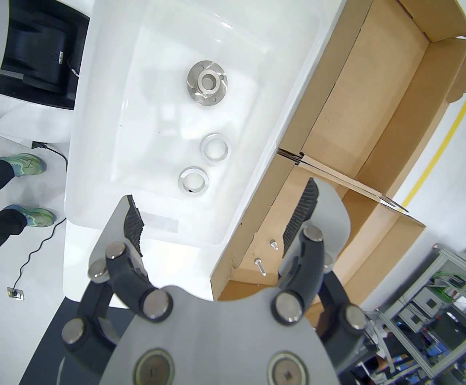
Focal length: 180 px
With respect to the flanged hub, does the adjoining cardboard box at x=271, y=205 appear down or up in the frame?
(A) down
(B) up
A
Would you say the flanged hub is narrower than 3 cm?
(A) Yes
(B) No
B
